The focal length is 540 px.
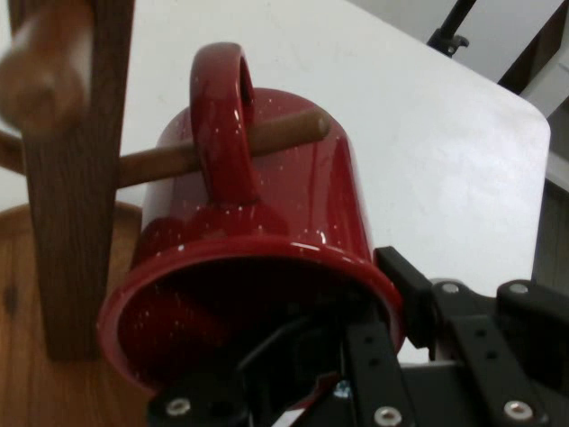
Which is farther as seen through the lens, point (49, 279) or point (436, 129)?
point (436, 129)

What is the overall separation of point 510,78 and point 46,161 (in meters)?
1.53

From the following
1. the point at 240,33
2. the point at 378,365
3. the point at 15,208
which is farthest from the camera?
the point at 240,33

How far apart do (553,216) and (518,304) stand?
4.348 ft

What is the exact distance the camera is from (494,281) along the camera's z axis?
0.37m

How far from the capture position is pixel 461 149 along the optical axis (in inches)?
17.26

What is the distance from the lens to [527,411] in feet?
0.32

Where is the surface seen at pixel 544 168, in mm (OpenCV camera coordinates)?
(216, -38, 458)

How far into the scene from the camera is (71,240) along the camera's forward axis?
16.2 cm

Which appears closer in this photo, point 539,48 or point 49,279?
point 49,279

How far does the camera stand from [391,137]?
0.42m

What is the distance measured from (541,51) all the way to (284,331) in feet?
4.66

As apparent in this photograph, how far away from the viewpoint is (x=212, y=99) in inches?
5.44

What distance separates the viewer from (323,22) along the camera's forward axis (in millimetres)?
478

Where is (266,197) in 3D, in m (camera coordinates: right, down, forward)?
(-0.005, -0.004, 0.149)

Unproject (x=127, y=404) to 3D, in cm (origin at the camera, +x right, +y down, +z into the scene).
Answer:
(-6.8, 8.2, 23.7)

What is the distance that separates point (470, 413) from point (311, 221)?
0.205 feet

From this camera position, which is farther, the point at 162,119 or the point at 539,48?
the point at 539,48

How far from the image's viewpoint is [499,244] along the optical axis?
38.9cm

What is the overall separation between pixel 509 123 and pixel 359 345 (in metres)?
0.42

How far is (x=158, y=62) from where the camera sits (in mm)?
385

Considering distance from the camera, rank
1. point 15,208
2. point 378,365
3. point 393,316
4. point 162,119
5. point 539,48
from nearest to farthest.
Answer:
point 378,365 < point 393,316 < point 15,208 < point 162,119 < point 539,48

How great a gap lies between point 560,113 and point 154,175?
1195 millimetres
